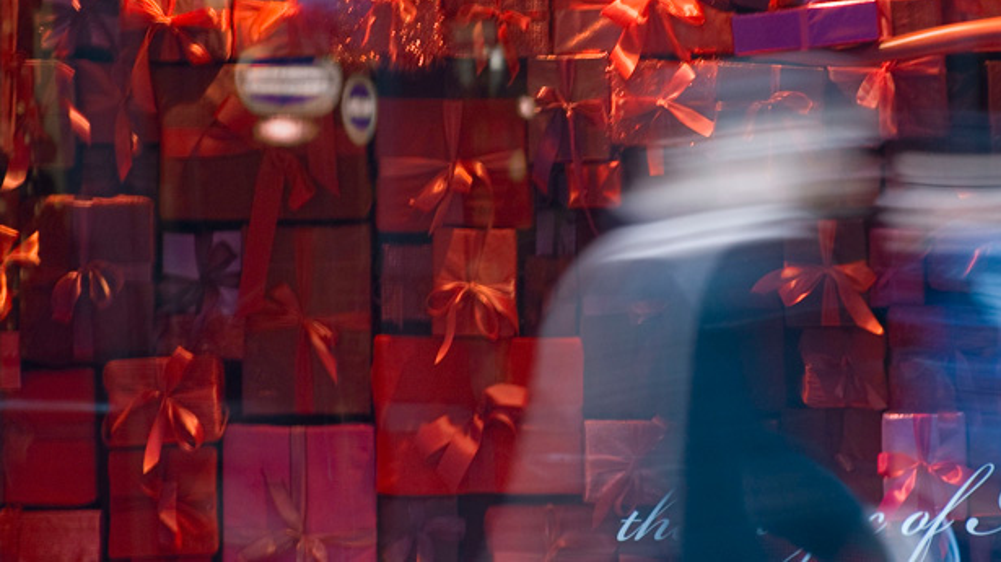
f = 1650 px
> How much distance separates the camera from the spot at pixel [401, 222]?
3.91m
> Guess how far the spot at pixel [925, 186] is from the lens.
3.86m
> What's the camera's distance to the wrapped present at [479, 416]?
3.89m
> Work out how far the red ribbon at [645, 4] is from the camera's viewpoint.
3.87m
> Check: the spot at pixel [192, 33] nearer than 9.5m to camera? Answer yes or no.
yes
